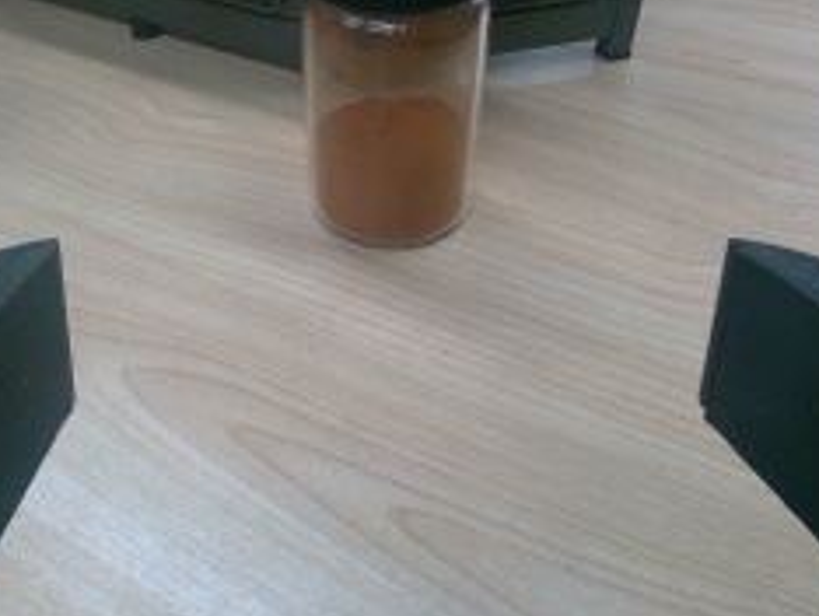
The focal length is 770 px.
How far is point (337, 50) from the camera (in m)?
0.231
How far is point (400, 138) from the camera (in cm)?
24.4
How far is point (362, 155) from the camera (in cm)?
25.1
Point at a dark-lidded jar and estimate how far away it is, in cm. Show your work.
Location: (393, 68)
Endpoints: (302, 64), (484, 64)
Apparent size = 484 − 302 = 182 px
True size ≈ 5.8 cm
Distance from the camera = focal length × true size / apparent size = 770 × 5.8 / 182 = 24.5 cm
